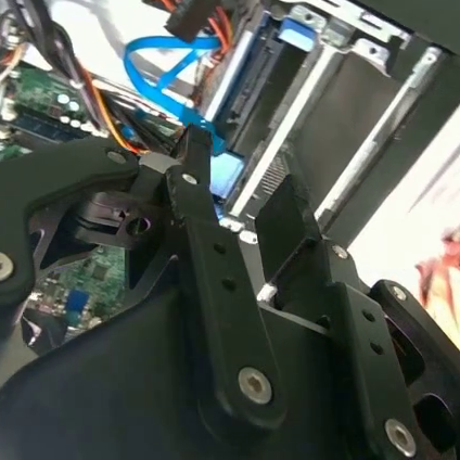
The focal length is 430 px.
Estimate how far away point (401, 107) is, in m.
0.210
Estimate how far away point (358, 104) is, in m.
0.286
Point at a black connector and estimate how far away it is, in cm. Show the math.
Pixel: (197, 4)
Edge pixels: (180, 2), (208, 20)
Size in the image = sqrt((208 - 180)**2 + (20 - 2)**2) = 33 px
Physical size ~ 1.3 cm
Depth = focal length * physical size / size in the image = 430 * 1.3 / 33 = 16.9 cm
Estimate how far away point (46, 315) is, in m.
0.437
